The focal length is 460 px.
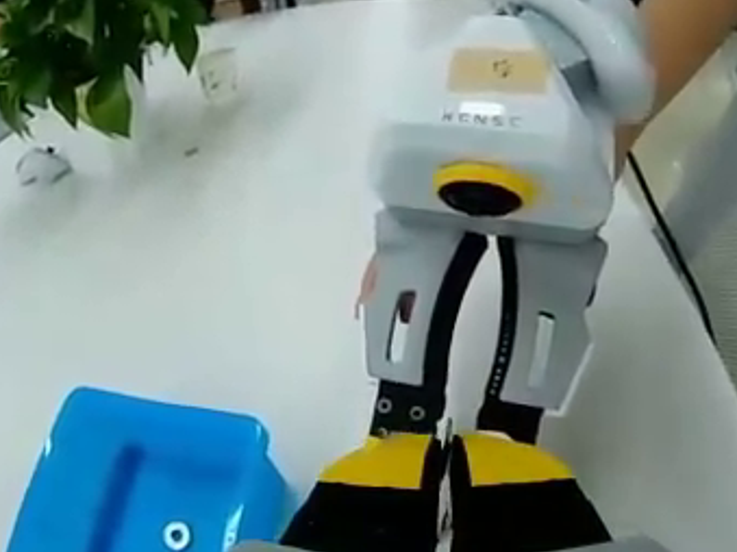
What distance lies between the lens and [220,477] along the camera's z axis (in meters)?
0.219

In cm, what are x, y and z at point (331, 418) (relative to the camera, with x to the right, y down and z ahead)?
(-2.2, 7.9, 24.5)

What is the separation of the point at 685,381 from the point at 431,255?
18.4cm

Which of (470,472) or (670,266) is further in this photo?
(670,266)

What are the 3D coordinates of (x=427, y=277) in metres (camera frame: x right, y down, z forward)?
(0.021, 0.000, 0.167)

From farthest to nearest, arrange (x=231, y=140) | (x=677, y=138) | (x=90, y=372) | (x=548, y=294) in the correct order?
(x=677, y=138) > (x=231, y=140) > (x=90, y=372) > (x=548, y=294)

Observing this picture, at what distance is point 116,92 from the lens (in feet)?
1.363

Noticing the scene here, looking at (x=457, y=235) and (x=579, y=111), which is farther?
(x=457, y=235)

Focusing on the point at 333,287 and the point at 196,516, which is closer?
the point at 196,516

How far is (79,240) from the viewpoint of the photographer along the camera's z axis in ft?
1.369

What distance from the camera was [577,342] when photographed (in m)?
0.146

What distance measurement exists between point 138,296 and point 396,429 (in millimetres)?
268

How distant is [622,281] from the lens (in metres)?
0.287

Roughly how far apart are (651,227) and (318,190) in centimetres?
30.2

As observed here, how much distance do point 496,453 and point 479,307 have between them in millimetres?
196

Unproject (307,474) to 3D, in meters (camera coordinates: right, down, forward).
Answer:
(-0.034, 0.103, 0.220)

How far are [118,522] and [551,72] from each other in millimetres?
283

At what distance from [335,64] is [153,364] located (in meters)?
0.645

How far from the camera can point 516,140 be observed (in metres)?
0.101

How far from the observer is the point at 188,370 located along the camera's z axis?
280mm

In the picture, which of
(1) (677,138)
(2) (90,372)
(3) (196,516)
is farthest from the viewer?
(1) (677,138)

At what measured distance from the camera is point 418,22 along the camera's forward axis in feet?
3.261

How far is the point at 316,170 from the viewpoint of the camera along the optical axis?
17.98 inches
